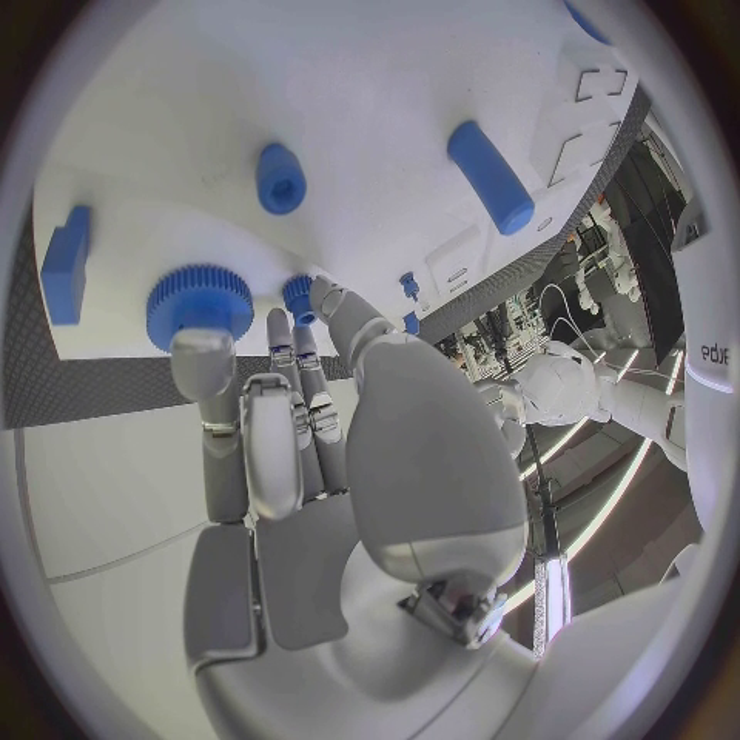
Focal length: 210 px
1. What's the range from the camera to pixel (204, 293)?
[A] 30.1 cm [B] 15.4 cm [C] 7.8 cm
C
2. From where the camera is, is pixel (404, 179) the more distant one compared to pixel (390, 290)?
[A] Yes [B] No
B
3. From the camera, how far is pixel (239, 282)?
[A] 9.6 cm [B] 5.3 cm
A
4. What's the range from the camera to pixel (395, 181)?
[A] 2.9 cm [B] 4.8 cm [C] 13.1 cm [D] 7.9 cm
D
